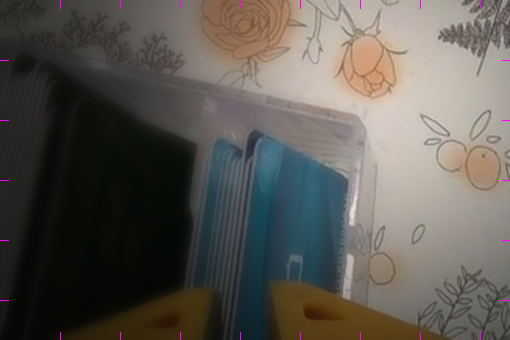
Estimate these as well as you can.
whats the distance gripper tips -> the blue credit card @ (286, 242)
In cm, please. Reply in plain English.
The gap from the gripper tips to the blue credit card @ (286, 242) is around 3.7 cm.
